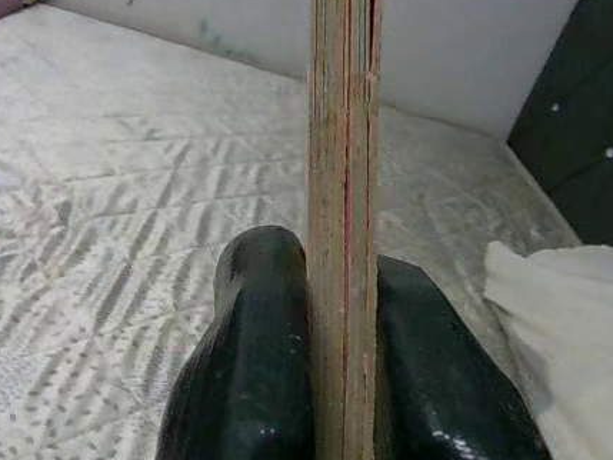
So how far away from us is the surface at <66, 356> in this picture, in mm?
552 mm.

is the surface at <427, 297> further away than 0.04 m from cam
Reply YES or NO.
YES.

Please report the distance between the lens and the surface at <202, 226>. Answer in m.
0.809 m.

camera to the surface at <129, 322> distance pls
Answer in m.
0.614 m.

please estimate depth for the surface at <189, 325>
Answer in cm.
63.8 cm.

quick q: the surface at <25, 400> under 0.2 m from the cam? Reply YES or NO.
NO.

